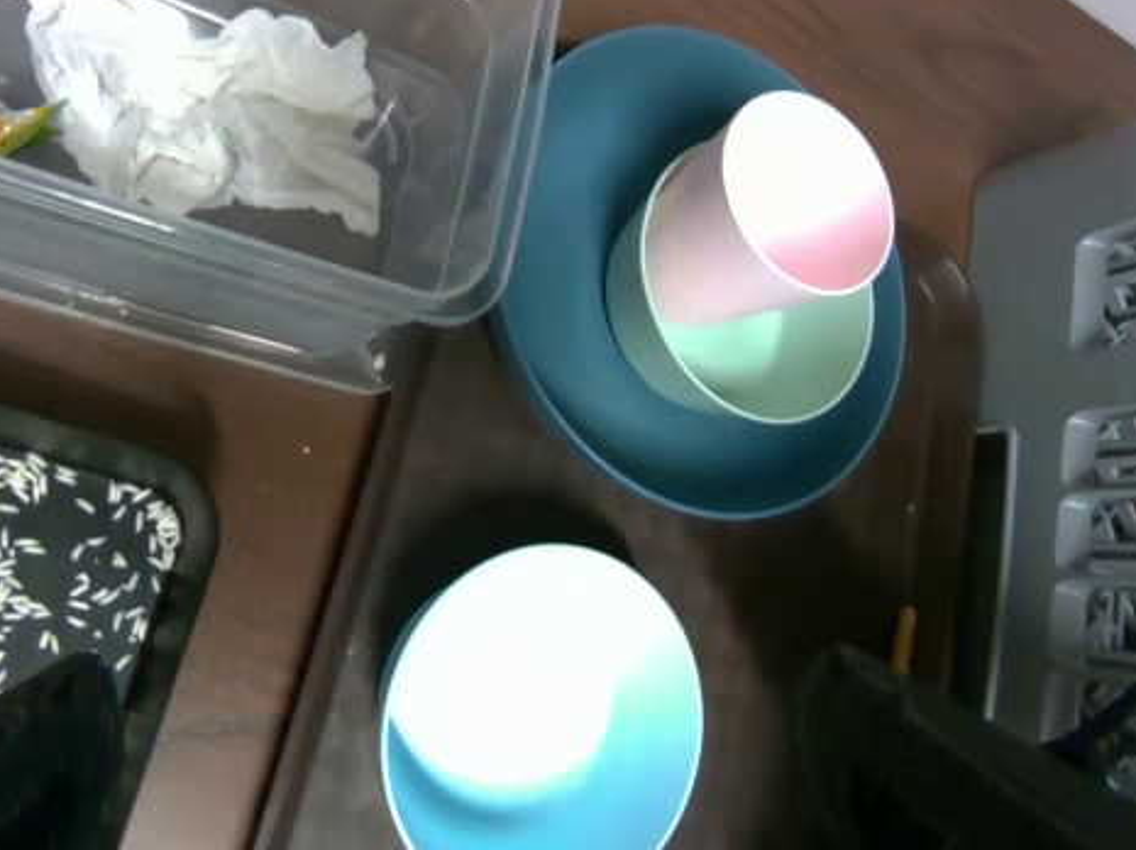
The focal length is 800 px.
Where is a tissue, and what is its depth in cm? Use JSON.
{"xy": [208, 120], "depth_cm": 26.6}
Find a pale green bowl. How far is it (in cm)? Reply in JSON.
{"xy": [768, 370], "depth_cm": 34.7}
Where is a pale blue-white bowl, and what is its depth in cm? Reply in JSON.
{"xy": [543, 704], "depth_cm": 30.9}
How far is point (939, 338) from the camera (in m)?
0.43
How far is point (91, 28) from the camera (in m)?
0.26
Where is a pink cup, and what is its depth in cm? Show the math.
Location: (800, 235)
Endpoints: (647, 230), (882, 175)
Span in pixels = sqrt((882 - 647)^2 + (230 - 175)^2) = 241 px
Actual span: about 9.1 cm
Distance = focal length * actual span / span in pixels = 800 * 9.1 / 241 = 30.2 cm
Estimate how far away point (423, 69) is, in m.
0.31
